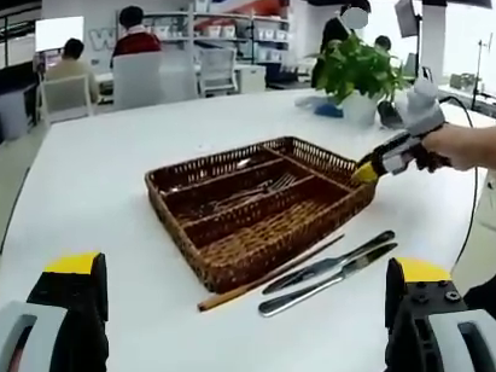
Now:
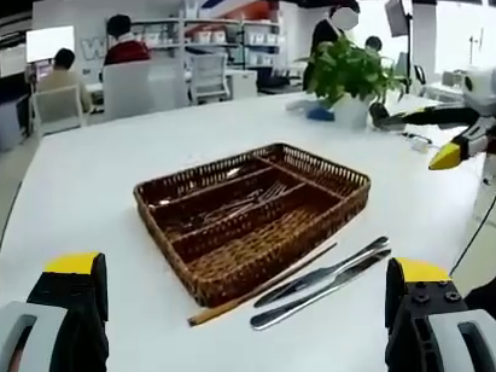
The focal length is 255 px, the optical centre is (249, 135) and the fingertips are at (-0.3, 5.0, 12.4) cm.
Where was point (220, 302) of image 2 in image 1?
[229, 288]
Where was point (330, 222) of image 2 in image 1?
[338, 214]
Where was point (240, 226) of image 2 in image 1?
[250, 215]
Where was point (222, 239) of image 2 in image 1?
[233, 227]
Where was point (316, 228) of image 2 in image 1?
[325, 219]
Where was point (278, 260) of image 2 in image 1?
[287, 248]
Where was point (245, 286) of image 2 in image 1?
[255, 273]
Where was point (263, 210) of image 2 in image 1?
[273, 200]
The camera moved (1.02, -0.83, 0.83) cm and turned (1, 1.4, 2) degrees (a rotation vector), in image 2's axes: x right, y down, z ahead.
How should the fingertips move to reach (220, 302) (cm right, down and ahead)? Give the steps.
Match in image 1: (229, 288)
Lens distortion: too large to triangulate
Depth by eye ≈ 24.3 cm
Right of the camera ≈ -3.3 cm
Down from the camera ≈ 18.9 cm
From the fingertips = (right, down, depth) − fingertips = (-3.3, 18.9, 24.3) − (-0.3, 5.0, 12.4) = (-3.0, 13.9, 11.9) cm
Between the fingers? no
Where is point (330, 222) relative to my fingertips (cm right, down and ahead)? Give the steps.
Match in image 1: (338, 214)
Lens distortion: small
With the camera's turn undone = (338, 214) rotated by (-1, -1.4, -2) degrees = (334, 215)
Disparity in y = 215 − 222 = -7 px, too small to triangulate
Depth by eye ≈ 34.1 cm
Right of the camera ≈ 11.6 cm
Down from the camera ≈ 12.6 cm
From the fingertips = (right, down, depth) − fingertips = (11.6, 12.6, 34.1) − (-0.3, 5.0, 12.4) = (11.9, 7.6, 21.7) cm
Between the fingers? no
